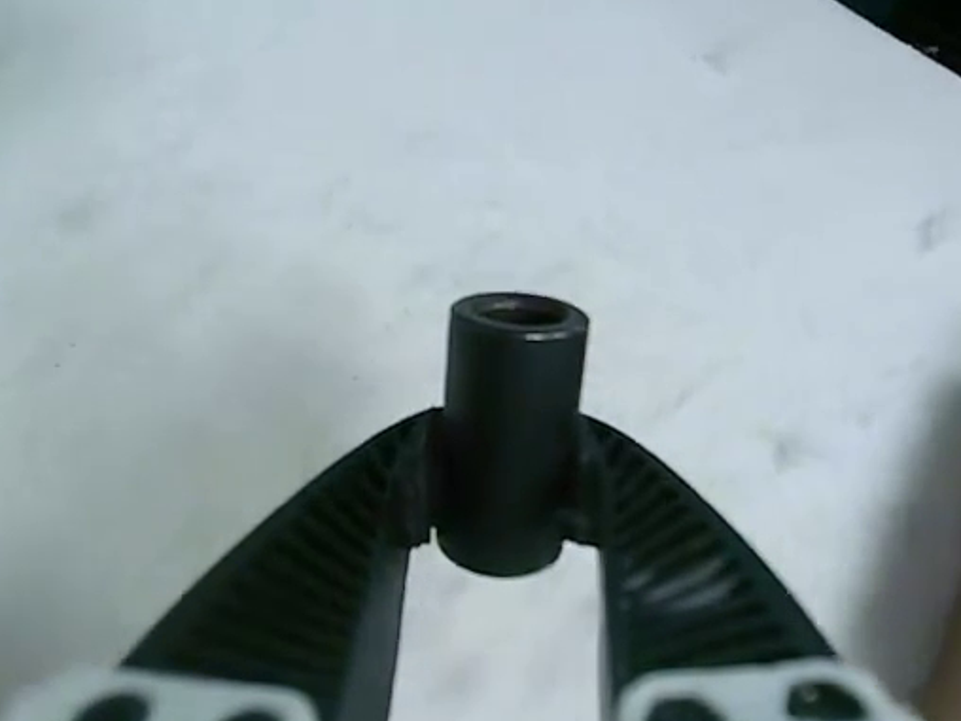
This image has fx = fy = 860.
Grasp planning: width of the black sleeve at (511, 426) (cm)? 2.0
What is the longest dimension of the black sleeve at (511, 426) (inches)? 1.7
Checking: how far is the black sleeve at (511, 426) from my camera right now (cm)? 11.9
